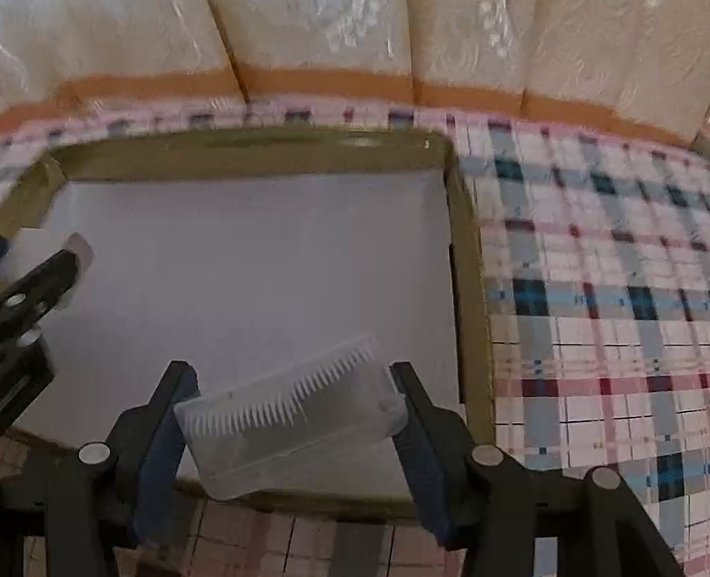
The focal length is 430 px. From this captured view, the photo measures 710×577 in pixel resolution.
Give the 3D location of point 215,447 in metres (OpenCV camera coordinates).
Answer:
(-0.032, 0.039, 0.094)

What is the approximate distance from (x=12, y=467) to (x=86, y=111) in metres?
0.367

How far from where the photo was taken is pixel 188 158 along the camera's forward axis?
25.8 cm

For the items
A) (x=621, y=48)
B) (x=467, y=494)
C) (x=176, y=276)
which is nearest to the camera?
(x=467, y=494)

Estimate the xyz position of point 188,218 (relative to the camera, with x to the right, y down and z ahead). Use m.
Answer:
(-0.106, -0.045, 0.255)

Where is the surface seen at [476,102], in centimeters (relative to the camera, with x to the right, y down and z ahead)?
(10.7, -15.3, 32.6)

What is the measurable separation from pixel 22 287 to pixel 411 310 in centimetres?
18.3

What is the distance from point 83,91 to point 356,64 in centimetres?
29.0

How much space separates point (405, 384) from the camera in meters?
0.106

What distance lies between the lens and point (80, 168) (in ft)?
0.848

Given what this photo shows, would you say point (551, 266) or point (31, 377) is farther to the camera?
point (551, 266)

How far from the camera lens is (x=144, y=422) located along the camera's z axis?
8.3 cm

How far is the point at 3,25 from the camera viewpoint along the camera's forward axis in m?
0.241

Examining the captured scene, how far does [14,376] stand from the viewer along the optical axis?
0.098 meters

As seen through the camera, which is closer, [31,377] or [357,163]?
[31,377]

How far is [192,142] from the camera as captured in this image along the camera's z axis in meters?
0.248

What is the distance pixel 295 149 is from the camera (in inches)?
9.94

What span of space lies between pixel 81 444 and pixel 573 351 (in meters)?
0.262

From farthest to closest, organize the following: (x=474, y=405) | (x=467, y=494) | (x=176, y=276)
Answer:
1. (x=176, y=276)
2. (x=474, y=405)
3. (x=467, y=494)

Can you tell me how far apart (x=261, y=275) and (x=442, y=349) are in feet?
0.346

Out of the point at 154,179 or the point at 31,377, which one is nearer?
the point at 31,377

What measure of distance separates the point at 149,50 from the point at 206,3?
0.074m

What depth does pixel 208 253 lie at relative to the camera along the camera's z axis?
240 millimetres
